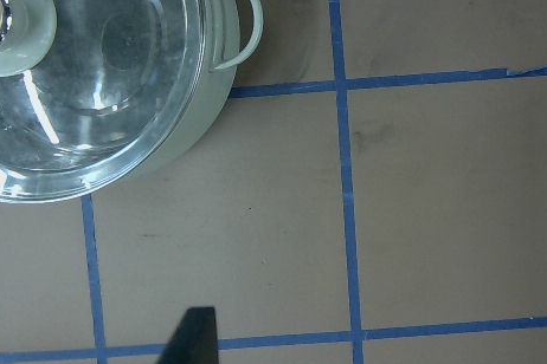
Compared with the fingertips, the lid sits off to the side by 22.5 cm left.
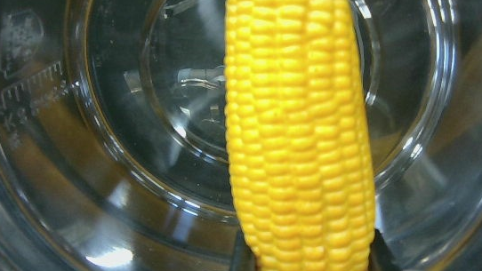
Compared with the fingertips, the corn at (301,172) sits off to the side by 0.4 cm left.
